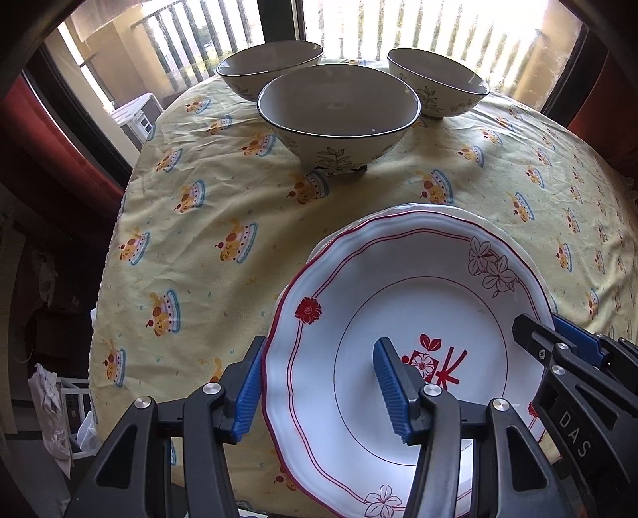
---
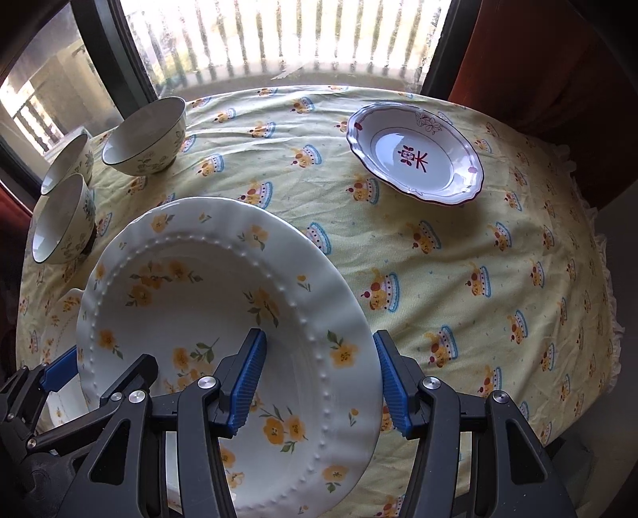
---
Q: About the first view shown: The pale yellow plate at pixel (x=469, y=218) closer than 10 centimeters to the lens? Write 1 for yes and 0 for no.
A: 0
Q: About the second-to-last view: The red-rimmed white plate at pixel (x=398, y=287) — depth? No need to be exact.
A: 14 centimeters
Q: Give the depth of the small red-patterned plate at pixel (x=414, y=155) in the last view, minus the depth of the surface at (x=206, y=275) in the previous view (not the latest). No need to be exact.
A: 9 centimeters
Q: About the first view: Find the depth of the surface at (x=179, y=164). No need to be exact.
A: 22 centimeters
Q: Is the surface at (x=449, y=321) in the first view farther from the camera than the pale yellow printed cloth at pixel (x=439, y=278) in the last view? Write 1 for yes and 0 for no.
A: 0
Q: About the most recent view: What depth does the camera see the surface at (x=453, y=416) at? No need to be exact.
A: 6 centimeters
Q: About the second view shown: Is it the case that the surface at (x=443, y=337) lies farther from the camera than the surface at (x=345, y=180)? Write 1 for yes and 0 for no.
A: 0
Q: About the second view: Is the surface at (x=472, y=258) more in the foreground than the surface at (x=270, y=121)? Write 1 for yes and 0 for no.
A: 1
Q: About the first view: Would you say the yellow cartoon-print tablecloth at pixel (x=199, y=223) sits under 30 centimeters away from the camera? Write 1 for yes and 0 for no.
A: 1
